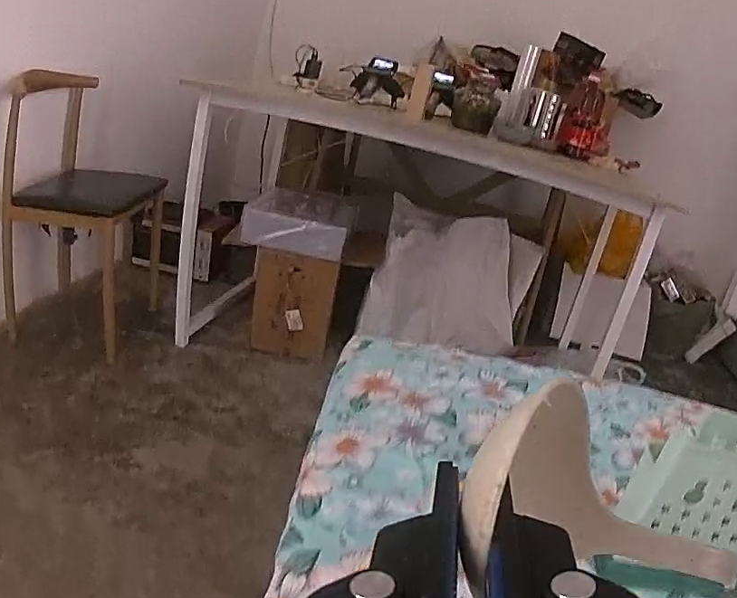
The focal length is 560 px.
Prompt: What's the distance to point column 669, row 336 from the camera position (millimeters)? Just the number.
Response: 2069

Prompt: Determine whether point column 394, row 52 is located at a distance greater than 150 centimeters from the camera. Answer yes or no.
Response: yes

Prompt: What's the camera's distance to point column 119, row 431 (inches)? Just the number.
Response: 45

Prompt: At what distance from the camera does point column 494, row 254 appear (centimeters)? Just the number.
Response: 174

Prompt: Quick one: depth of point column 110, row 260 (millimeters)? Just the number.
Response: 1266

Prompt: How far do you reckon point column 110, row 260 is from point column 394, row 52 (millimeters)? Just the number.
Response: 1616

